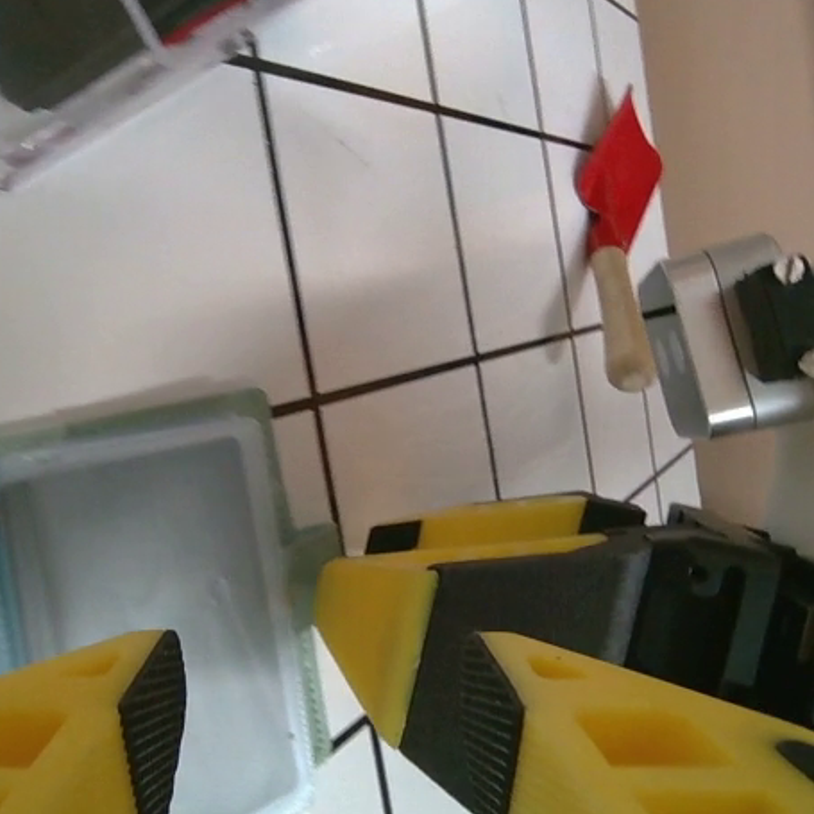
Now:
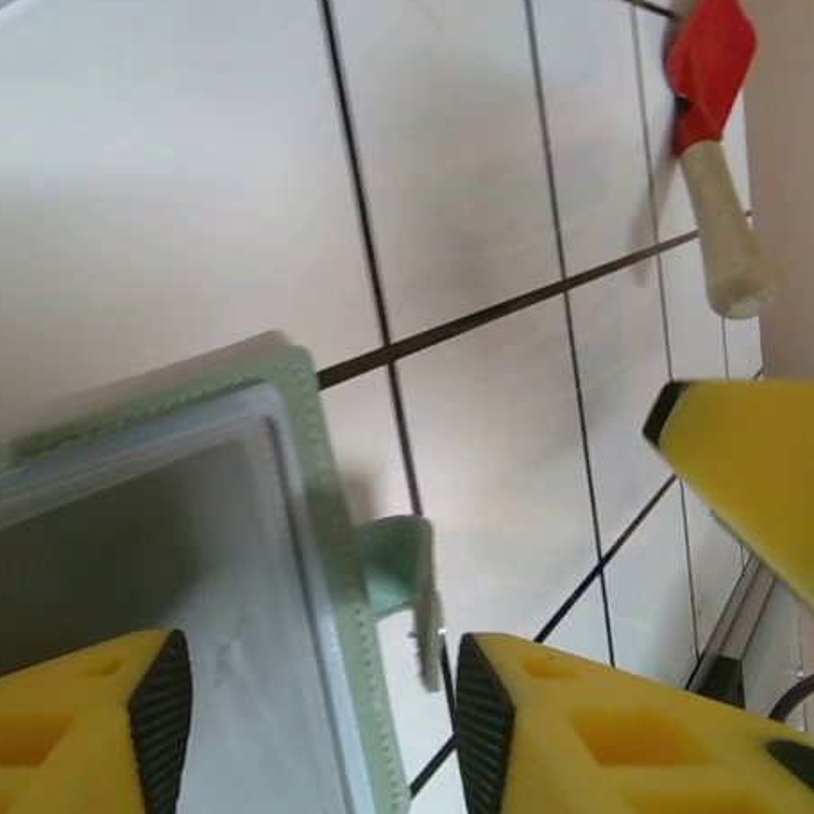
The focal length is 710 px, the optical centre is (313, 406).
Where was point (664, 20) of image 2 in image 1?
[576, 151]
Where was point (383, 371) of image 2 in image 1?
[310, 413]
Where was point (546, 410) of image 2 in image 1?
[458, 457]
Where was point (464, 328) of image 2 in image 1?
[382, 386]
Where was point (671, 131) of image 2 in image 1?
[585, 237]
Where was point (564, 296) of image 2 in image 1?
[475, 367]
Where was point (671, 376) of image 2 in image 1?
[587, 440]
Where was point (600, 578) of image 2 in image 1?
hidden
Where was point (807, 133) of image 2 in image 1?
[723, 240]
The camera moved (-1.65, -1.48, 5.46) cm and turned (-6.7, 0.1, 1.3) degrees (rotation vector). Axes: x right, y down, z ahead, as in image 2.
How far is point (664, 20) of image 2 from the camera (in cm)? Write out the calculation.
In image 1: (576, 151)
Lens distortion: small
Corrected for the turn = (576, 151) rotated by (6.7, -0.1, -1.3) degrees = (581, 47)
Disparity in x = 581 − 664 = -83 px
Pixels from centre = 581 − 313 = 268 px
Depth = (focal length × move right − pixels from centre × move ahead) ÷ disparity = (710 × (-1.65) − 268 × 5.46) ÷ (-83) = (-1171.5 − 1463.28) ÷ (-83) = -2634.78 ÷ (-83) = 31.7 cm
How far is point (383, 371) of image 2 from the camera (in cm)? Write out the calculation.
In image 1: (310, 413)
Lens distortion: small
Corrected for the turn = (310, 413) rotated by (6.7, -0.1, -1.3) degrees = (308, 330)
Disparity in x = 308 − 383 = -75 px
Pixels from centre = 308 − 313 = -5 px
Depth = (focal length × move right − pixels from centre × move ahead) ÷ disparity = (710 × (-1.65) − (-5) × 5.46) ÷ (-75) = (-1171.5 − (-27.3)) ÷ (-75) = -1144.2 ÷ (-75) = 15.3 cm
